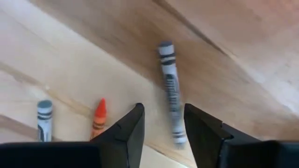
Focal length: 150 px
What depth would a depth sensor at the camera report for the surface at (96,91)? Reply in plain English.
Roughly 10.6 centimetres from the viewpoint.
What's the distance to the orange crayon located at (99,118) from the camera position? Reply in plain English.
10.9 centimetres.
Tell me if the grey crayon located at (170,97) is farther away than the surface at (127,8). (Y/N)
Y
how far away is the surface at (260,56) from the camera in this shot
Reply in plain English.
I'd estimate 9.7 centimetres.
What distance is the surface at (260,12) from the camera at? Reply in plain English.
About 8.5 centimetres.
